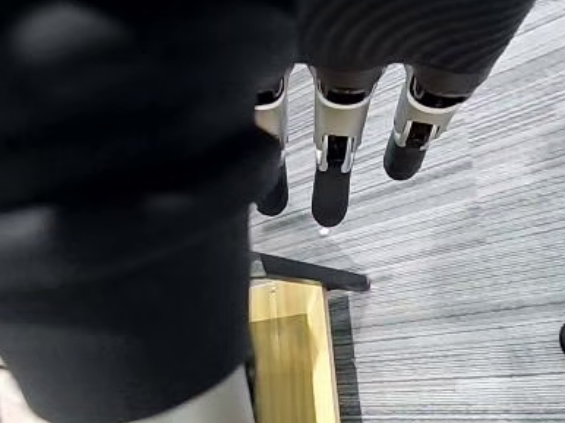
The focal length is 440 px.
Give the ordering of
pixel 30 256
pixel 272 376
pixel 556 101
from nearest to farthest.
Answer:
pixel 30 256
pixel 556 101
pixel 272 376

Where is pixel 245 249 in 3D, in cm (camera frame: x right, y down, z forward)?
(-0.5, 0.5, 6.2)

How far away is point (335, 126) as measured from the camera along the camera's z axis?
0.480 feet

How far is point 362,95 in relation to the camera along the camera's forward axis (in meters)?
0.13

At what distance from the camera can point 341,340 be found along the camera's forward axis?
0.69 meters

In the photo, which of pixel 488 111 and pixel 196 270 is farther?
pixel 488 111

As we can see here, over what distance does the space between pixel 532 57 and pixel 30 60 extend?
0.69 m

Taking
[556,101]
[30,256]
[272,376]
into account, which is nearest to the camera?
[30,256]

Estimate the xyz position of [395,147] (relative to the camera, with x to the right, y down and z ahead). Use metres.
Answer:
(0.044, -0.025, 0.172)

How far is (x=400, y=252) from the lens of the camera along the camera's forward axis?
65.8 centimetres

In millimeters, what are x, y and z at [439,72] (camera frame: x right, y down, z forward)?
(36, -31, 101)

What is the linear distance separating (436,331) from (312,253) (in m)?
0.25

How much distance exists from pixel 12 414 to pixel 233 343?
35.0 cm

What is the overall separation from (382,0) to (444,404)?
0.62m

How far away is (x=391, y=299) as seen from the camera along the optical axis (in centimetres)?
65.3

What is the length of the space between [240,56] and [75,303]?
33mm

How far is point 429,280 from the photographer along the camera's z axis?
2.038 feet

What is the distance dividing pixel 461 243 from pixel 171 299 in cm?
61.0

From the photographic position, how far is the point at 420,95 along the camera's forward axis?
0.12 metres

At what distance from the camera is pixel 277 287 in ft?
2.19

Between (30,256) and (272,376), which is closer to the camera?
(30,256)

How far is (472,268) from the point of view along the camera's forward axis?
587mm

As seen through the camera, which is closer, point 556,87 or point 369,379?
point 556,87
